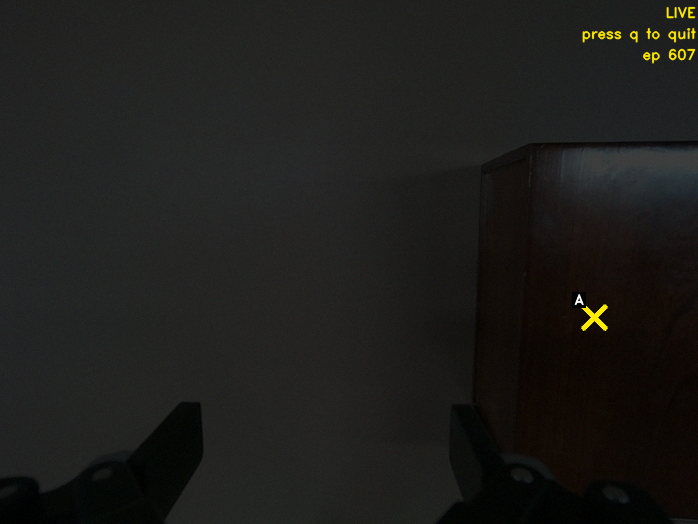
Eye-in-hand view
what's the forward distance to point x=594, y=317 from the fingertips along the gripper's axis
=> 20.9 centimetres in the pointing direction.
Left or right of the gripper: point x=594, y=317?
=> Hmm, right.
